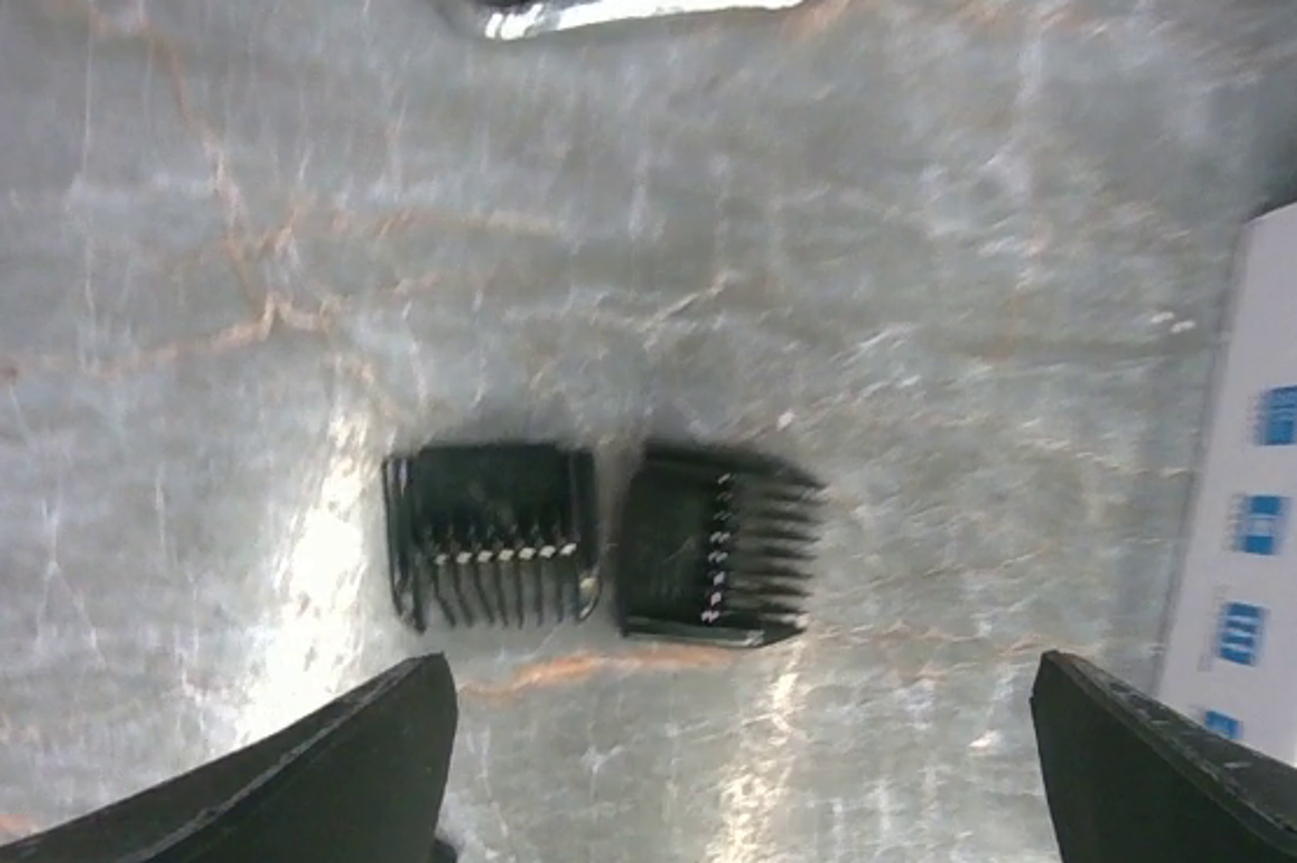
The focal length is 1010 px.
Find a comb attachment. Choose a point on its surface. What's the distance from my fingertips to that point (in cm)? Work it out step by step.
Where the fingertips would meet: at (742, 682), depth ≈ 14.9 cm
Comb attachment: at (488, 504), depth ≈ 23.5 cm
Ahead = object depth - fingertip depth = 23.5 - 14.9 = 8.6 cm
Right of the fingertips ≈ -6.0 cm
Down from the fingertips ≈ -3.1 cm
Total distance = √(ahead² + right² + down²) = √(8.6² + (-6.0)² + (-3.1)²) = 10.9 cm
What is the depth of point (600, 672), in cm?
25.7
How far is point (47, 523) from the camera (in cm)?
22.3
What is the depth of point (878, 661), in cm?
27.5
